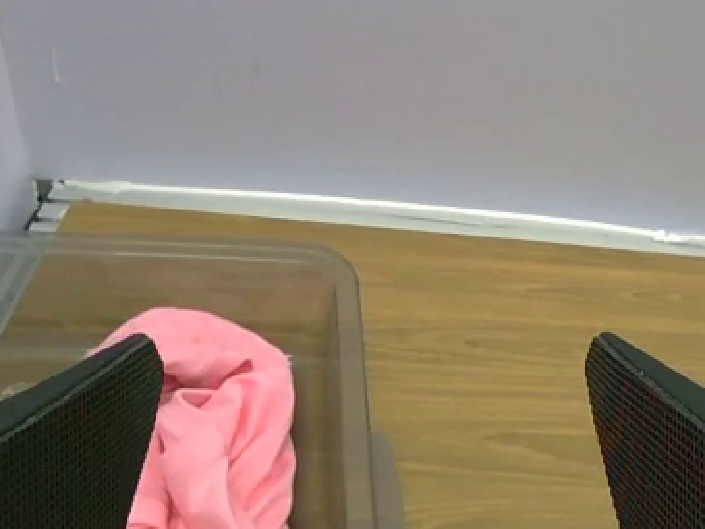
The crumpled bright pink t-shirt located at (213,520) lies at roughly 0.404 m from the camera.
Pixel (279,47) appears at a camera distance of 0.650 m.
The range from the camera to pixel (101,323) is 0.582 m.
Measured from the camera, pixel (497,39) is 0.637 m away.
